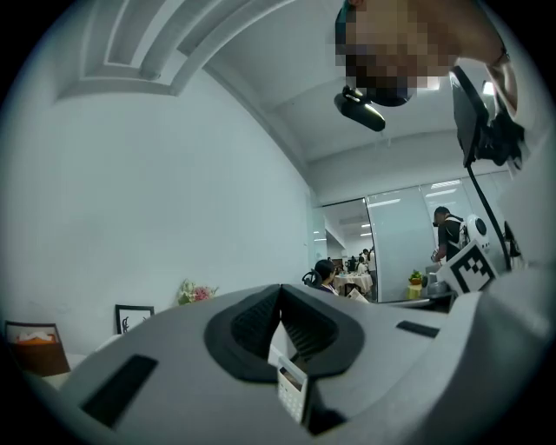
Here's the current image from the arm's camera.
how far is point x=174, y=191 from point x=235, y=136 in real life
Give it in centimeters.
Just about 66.3cm.
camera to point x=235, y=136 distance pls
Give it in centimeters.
The camera is 86.2cm from point x=235, y=136.
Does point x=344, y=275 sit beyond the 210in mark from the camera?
no
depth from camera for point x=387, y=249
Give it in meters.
1.810m, roughly.
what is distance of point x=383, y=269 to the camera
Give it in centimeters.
Around 175.8cm.
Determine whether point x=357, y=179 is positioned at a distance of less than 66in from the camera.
no
